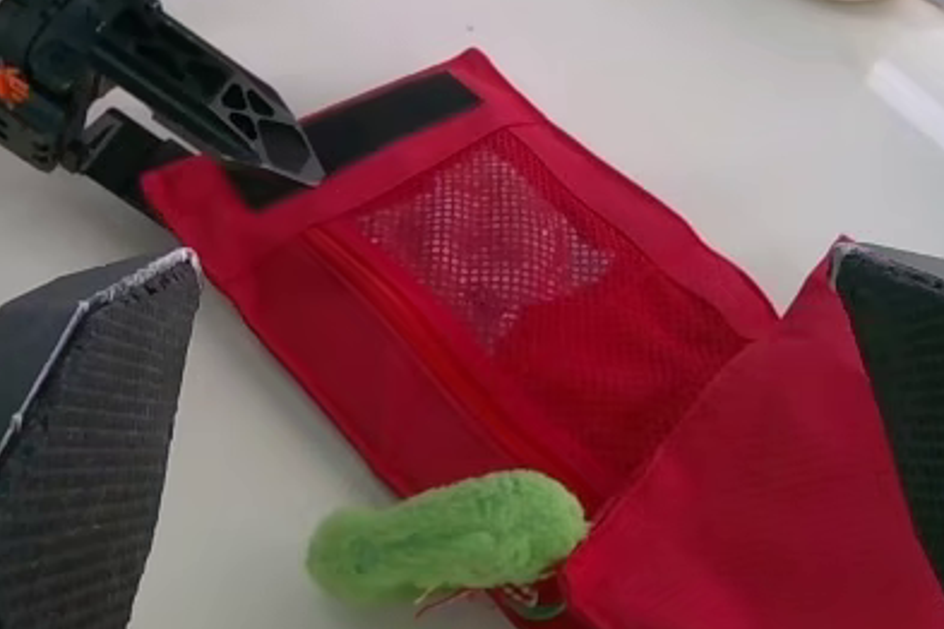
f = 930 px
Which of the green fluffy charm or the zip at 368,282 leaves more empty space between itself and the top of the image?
the green fluffy charm
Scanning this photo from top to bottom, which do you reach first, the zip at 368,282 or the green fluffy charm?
the zip
